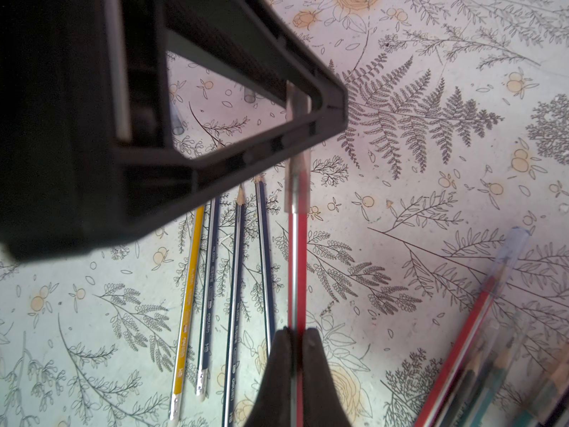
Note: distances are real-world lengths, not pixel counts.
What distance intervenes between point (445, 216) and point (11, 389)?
1.177ft

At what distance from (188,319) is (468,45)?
30.1cm

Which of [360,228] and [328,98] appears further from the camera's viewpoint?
[360,228]

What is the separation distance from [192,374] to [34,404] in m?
0.13

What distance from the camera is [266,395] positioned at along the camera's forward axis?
0.07 m

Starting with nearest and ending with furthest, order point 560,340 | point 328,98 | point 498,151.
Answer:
point 328,98 < point 560,340 < point 498,151

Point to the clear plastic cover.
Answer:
[297, 177]

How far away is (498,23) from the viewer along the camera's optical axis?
0.19 metres

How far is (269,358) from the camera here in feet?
0.26

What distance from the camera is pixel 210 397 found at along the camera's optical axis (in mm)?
172

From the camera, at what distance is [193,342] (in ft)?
0.60

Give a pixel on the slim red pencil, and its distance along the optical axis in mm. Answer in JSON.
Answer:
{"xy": [297, 267], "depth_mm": 95}

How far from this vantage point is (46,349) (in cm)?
20.5

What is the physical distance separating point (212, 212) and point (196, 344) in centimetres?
9.2

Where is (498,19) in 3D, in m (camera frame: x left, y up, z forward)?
(-0.179, 0.150, 0.188)

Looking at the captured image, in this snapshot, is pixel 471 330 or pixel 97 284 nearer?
pixel 471 330

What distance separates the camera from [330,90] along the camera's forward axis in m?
0.09

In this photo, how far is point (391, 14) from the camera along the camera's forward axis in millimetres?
208

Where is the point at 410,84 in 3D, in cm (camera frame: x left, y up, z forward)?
(-10.4, 9.9, 19.1)
